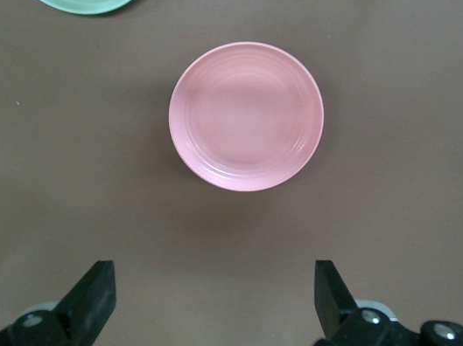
From where the picture was taken, the pink plate is about 18 inches away.
The span of the pink plate from edge to edge is 8 inches.
